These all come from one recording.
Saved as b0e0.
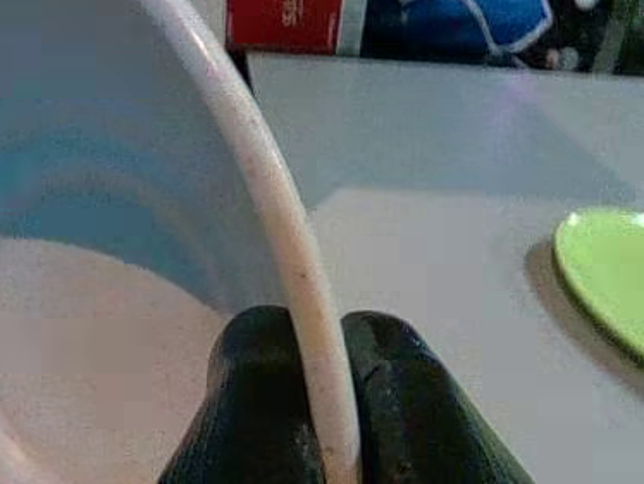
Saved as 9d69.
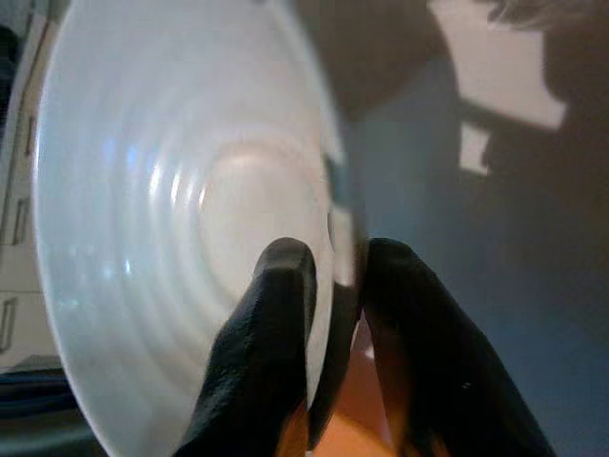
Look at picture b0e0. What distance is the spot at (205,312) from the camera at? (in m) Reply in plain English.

Relative to the camera, the spot at (205,312) sits at a depth of 0.116 m.

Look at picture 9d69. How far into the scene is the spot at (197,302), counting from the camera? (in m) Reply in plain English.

The spot at (197,302) has a depth from the camera of 0.169 m.

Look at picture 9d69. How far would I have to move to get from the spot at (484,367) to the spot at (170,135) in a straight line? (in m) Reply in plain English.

The distance from the spot at (484,367) to the spot at (170,135) is 0.143 m.

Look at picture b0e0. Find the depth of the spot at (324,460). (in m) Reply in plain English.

The spot at (324,460) appears at a camera distance of 0.064 m.

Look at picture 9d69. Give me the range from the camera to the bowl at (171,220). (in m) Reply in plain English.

The range from the camera to the bowl at (171,220) is 0.174 m.

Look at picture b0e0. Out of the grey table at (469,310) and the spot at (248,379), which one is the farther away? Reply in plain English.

Of the pair the grey table at (469,310) and the spot at (248,379), the one farther out is the grey table at (469,310).

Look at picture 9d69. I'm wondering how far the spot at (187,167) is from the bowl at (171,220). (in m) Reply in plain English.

Between the bowl at (171,220) and the spot at (187,167), the distance is 0.026 m.

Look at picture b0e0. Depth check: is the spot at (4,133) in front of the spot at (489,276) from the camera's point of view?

Yes

